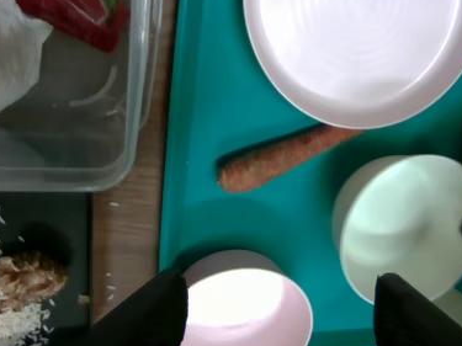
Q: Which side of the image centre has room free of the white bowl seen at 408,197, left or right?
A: left
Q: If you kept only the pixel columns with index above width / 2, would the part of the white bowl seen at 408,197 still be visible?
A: yes
